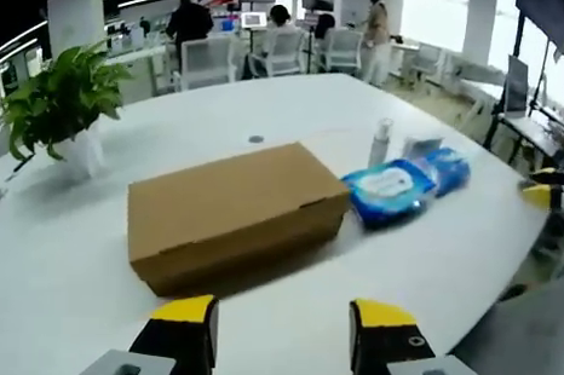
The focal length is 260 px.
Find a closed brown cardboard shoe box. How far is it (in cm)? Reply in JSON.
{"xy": [235, 213], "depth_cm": 31.1}
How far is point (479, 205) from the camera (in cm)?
45.4
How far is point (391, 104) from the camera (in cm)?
92.3
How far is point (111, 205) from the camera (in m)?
0.45
